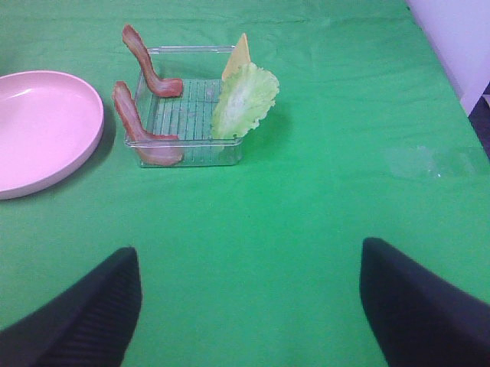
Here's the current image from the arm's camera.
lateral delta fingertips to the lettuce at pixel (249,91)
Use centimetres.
right by 1.2 cm
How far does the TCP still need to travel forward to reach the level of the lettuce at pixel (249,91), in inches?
13.8 in
